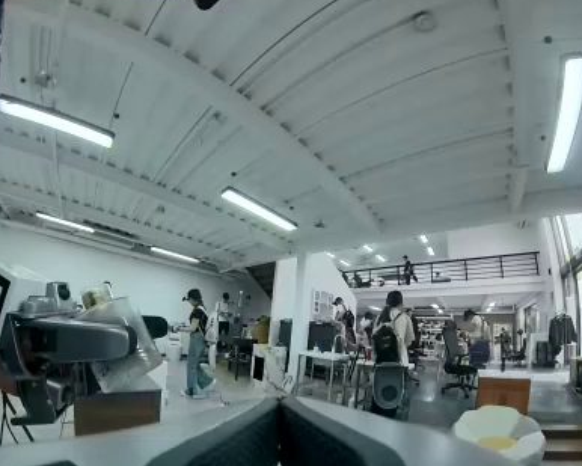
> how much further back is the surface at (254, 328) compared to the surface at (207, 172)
~1.82 m.
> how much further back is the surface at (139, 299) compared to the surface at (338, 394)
~1.56 m.
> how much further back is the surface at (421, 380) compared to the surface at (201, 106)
~1.49 m.
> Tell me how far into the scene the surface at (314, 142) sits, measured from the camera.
~2.26 m.
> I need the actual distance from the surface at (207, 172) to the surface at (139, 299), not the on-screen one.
~3.81 m.
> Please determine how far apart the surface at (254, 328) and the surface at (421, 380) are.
~3.59 m.
